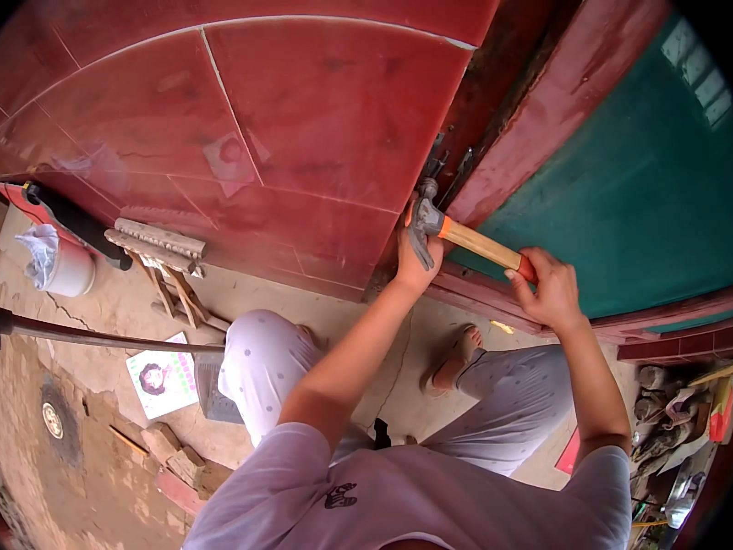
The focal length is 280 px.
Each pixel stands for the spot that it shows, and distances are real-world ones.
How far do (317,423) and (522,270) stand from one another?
33.5 centimetres

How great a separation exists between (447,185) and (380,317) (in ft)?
0.689

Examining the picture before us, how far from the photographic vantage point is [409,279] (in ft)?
1.295

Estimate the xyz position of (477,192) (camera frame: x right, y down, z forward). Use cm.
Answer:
(13.2, -9.6, 30.2)

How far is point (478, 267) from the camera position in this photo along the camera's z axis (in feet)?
1.893

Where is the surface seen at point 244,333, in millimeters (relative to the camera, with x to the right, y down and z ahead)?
(-168, 80, 355)

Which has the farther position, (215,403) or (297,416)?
(215,403)

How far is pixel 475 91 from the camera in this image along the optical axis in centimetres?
22.1

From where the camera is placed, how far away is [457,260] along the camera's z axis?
0.571m

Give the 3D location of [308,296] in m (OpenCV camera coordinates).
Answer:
(-0.182, 0.068, 0.869)

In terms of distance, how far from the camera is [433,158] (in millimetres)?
334

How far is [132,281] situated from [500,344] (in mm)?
1371

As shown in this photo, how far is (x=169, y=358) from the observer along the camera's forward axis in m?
0.756

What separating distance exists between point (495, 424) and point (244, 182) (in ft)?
2.735

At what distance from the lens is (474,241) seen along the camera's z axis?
0.324m

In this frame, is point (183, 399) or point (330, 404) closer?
point (330, 404)

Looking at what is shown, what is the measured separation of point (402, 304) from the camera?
389 mm

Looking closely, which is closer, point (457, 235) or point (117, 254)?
point (457, 235)

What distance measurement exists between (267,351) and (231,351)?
54 mm

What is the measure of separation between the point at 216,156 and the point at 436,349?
0.887m

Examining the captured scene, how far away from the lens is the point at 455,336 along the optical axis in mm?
852
